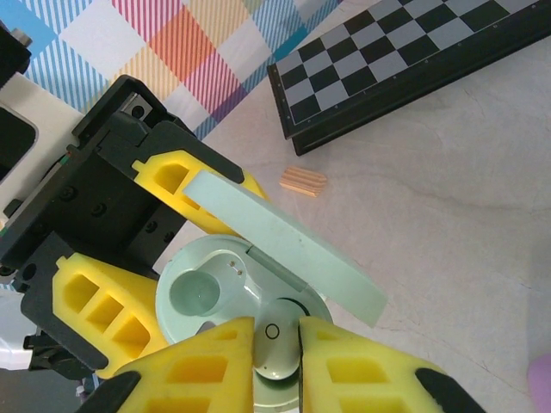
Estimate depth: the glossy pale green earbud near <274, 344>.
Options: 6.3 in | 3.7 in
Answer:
3.7 in
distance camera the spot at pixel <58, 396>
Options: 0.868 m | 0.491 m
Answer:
0.491 m
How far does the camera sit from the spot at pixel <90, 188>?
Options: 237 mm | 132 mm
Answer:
132 mm
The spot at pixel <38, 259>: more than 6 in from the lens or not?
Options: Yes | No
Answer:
No
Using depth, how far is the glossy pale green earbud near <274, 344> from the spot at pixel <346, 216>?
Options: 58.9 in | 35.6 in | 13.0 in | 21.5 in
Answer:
13.0 in
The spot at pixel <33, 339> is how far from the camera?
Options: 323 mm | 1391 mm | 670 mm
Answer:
323 mm
